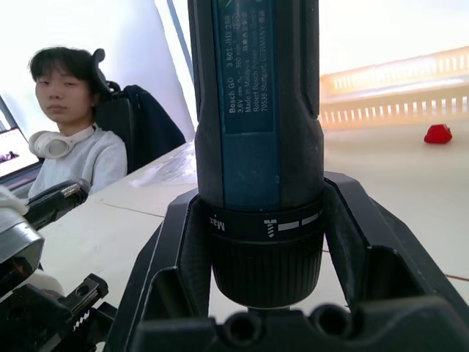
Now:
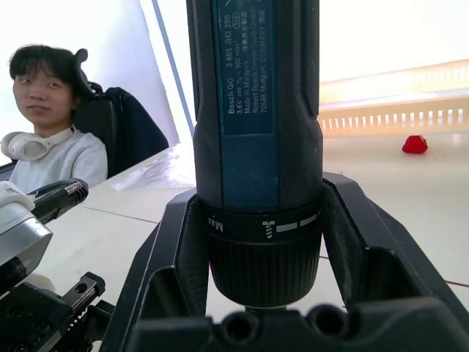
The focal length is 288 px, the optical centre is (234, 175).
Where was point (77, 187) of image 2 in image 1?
[74, 189]
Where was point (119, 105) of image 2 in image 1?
[137, 103]
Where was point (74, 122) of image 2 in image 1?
[96, 121]
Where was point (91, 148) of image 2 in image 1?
[111, 146]
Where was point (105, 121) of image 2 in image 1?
[123, 119]
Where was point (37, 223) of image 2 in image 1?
[27, 228]
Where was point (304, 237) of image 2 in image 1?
on the gripper
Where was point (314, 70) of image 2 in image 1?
on the gripper
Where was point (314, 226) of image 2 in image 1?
on the gripper
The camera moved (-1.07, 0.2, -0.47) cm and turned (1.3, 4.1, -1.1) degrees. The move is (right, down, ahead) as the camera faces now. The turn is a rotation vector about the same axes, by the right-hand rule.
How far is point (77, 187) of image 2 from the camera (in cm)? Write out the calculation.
Match in image 1: (74, 189)
Lens distortion: small
Without the rotation = (74, 189) rotated by (-1.3, -4.1, 1.1) degrees = (45, 193)
Parallax in x = 45 - 77 = -32 px
Pixels from centre = 45 - 234 = -189 px
Depth = (focal length * move right - pixels from centre * move ahead) / parallax = (288 * (-1.07) - (-189) * (-0.47)) / (-32) = (-308.16 - 88.83) / (-32) = -396.99 / (-32) = 12.4 cm
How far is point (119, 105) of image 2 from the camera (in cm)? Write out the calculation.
Match in image 1: (137, 103)
Lens distortion: small
Without the rotation = (137, 103) rotated by (-1.3, -4.1, 1.1) degrees = (115, 106)
Parallax in x = 115 - 119 = -4 px, too small to triangulate
Depth: about 91.6 cm
